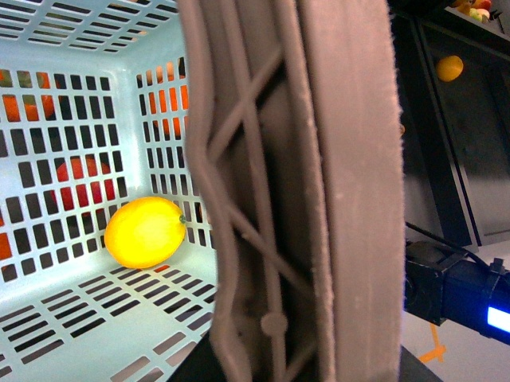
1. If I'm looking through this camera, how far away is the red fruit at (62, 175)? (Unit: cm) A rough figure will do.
28 centimeters
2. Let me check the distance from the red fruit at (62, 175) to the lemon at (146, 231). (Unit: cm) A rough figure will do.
9 centimeters
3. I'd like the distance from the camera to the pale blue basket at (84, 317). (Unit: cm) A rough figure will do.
25 centimeters
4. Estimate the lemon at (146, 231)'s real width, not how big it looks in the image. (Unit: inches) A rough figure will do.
3 inches
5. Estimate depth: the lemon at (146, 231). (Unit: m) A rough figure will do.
0.29 meters
